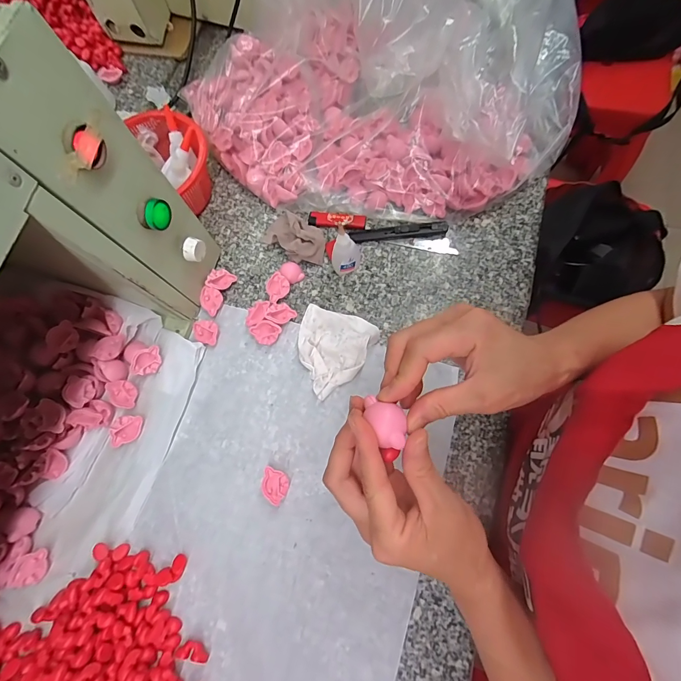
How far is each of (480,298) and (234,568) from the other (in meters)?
0.402

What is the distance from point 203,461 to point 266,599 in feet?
0.500

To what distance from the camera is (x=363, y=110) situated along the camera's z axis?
20.14 inches

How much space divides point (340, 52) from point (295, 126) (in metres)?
0.139

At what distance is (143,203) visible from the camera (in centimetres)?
32.1

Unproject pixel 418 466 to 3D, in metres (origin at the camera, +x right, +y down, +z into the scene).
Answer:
(0.048, 0.076, 0.217)

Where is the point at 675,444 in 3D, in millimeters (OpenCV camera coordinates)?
(179, 56, 191)

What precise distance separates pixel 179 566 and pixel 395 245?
43.6 cm

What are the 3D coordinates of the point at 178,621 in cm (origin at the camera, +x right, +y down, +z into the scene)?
(-16.3, 28.1, 35.8)

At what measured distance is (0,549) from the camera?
14.02 inches

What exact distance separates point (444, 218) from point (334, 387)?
0.260m

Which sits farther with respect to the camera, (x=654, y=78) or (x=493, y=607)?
(x=654, y=78)

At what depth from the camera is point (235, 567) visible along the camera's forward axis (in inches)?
14.42

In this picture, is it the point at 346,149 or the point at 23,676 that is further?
the point at 346,149

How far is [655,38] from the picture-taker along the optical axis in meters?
0.796

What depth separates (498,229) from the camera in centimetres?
45.6

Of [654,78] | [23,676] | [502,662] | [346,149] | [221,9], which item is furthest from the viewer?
[654,78]

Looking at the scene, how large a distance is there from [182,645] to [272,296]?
1.210 ft

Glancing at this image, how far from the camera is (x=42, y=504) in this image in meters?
0.383

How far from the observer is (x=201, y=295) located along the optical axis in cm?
44.8

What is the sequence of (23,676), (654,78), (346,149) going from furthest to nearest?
1. (654,78)
2. (346,149)
3. (23,676)

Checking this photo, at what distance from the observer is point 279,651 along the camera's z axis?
0.343 m

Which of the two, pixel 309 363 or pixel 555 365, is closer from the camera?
pixel 555 365
